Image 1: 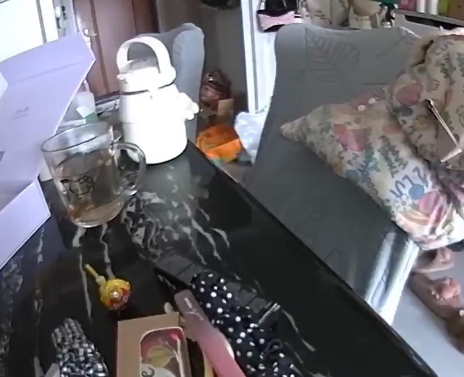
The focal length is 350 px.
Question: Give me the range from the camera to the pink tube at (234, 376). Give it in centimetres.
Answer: 18.1

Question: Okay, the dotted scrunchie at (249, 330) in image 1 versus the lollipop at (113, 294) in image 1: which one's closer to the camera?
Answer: dotted scrunchie

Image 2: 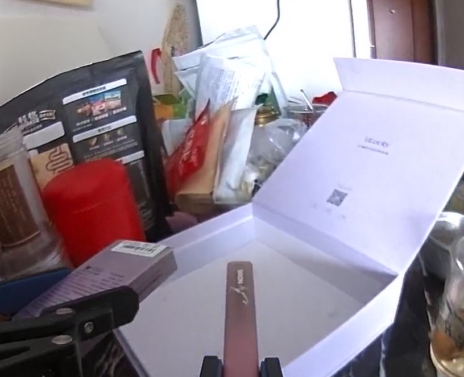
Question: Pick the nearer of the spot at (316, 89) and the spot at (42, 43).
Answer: spot at (42, 43)

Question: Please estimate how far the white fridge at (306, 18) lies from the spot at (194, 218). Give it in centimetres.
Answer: 78.0

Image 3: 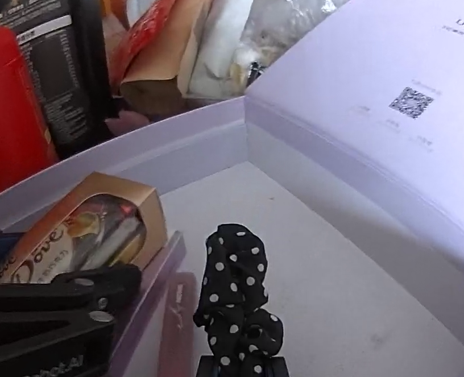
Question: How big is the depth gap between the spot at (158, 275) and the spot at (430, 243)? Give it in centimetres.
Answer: 2.5

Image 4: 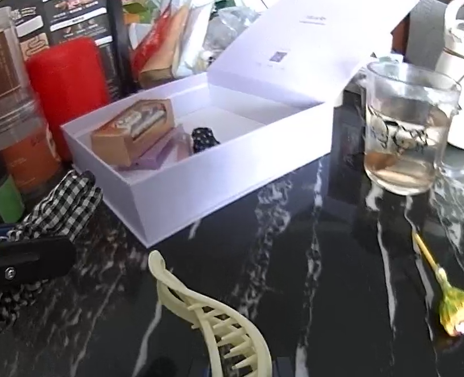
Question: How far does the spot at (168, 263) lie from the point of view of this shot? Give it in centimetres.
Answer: 25.6

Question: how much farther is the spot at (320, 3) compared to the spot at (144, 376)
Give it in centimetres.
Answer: 28.0

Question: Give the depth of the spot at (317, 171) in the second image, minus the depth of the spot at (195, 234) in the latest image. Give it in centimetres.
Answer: 13.5

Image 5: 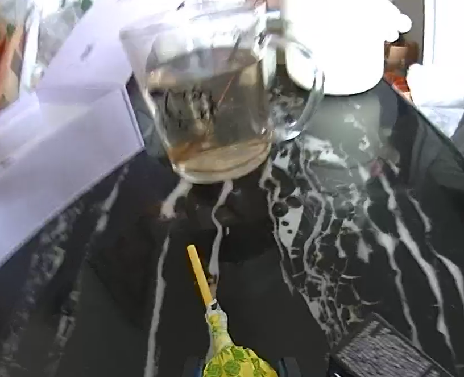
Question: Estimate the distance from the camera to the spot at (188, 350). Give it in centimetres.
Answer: 13.9

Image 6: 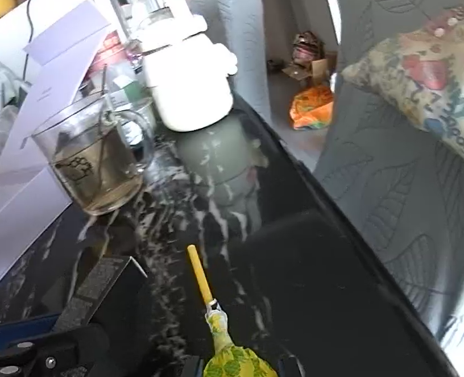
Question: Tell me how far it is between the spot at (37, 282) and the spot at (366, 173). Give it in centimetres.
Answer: 41.1

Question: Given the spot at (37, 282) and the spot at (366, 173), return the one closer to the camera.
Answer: spot at (37, 282)

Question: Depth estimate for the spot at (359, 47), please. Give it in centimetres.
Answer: 46.4

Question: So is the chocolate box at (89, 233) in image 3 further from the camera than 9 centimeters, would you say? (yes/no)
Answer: yes

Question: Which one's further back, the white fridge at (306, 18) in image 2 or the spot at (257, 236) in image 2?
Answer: white fridge at (306, 18) in image 2

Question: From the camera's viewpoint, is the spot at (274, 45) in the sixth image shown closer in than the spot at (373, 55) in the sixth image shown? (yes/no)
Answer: no

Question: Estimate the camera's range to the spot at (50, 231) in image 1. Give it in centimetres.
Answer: 41.1

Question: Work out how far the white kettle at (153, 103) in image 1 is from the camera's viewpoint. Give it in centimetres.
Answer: 49.4

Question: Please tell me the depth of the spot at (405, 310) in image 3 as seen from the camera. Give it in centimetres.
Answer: 15.9

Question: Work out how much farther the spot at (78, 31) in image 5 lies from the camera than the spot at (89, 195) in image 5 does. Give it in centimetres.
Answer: 13.6

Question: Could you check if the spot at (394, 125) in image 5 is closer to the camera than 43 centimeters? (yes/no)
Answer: yes

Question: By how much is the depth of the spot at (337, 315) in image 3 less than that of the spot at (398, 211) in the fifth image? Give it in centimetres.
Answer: 2.5

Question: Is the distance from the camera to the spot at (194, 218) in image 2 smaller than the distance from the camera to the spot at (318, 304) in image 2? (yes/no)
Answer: no

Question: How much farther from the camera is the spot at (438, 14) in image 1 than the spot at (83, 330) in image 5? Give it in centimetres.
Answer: 112.7

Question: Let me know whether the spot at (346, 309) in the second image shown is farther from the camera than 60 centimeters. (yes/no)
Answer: no

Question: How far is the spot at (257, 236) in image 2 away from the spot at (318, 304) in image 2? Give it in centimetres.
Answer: 14.6

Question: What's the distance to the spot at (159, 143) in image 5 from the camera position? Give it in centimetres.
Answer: 30.5

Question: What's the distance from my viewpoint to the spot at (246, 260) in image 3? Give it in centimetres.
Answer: 12.5

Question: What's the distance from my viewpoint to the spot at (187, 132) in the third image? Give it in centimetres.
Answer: 23.9

